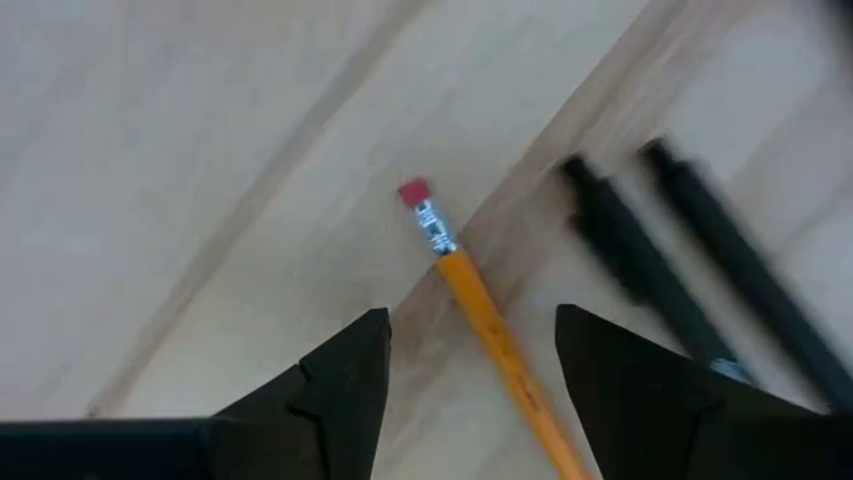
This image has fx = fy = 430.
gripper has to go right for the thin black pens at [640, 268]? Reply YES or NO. YES
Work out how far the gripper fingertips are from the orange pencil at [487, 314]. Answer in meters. 0.005 m
